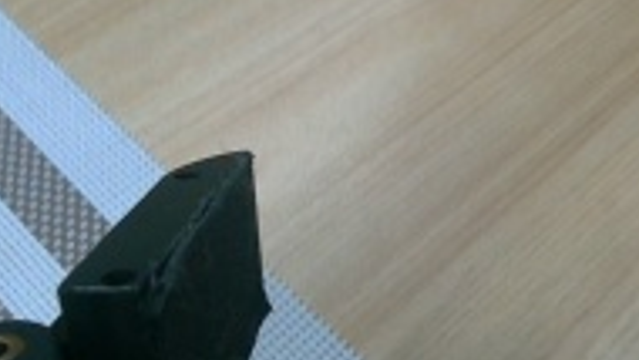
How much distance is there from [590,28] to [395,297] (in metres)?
0.093

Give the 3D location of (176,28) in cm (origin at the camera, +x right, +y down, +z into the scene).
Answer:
(-3.2, -3.5, 18.2)

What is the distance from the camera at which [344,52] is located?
7.01 inches

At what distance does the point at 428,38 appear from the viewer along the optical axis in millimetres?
181

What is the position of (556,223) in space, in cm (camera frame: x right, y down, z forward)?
(5.1, 0.9, 15.3)

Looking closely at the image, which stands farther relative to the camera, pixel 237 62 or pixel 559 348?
pixel 237 62

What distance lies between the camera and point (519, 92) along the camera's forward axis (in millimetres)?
172

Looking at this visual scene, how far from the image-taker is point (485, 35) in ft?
0.598

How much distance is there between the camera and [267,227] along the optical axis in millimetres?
154

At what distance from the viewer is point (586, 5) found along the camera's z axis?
0.189 m

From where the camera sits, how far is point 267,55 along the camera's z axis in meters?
0.178

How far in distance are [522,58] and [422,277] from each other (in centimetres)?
6.6

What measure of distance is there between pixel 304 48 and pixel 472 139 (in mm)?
46

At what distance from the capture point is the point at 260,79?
0.570 ft

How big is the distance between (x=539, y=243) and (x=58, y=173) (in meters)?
0.101

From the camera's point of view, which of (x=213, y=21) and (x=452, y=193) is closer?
(x=452, y=193)

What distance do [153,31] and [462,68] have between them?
0.240 ft

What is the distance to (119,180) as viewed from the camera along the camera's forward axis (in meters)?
0.159

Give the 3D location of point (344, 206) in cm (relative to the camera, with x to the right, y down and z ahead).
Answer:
(0.6, 0.6, 15.5)

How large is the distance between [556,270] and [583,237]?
0.011m
